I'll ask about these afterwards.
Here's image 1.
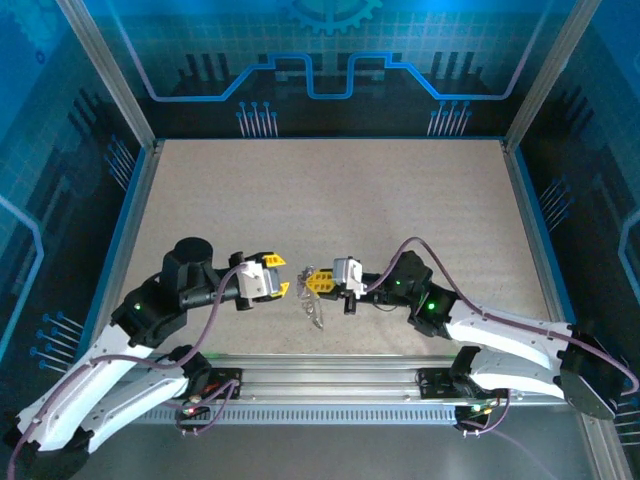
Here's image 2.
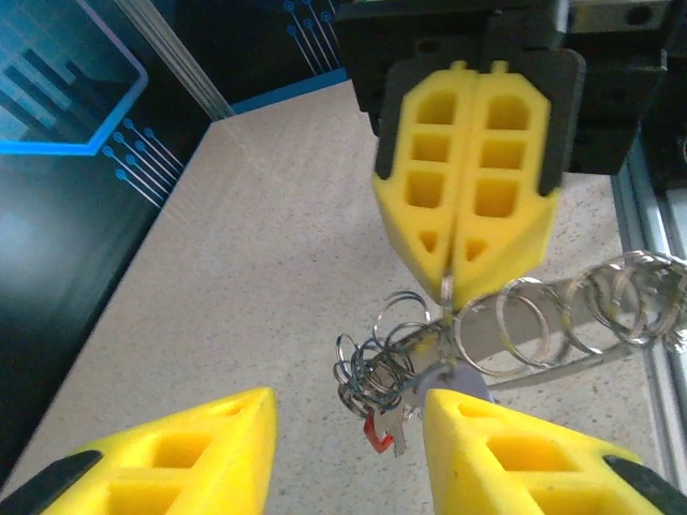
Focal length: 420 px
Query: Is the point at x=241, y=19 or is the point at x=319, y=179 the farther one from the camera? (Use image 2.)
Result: point at x=241, y=19
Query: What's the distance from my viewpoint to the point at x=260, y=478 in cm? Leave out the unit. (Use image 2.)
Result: 8.2
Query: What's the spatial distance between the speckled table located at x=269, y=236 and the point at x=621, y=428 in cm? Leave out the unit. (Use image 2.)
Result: 44.7
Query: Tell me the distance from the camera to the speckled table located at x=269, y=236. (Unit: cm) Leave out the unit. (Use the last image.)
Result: 58.8
